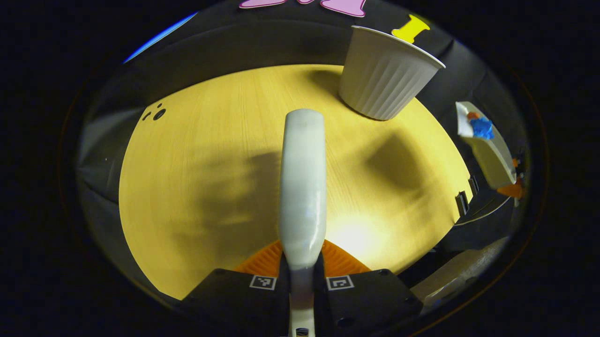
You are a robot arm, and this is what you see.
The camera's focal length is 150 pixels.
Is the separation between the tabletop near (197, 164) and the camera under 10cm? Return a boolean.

False

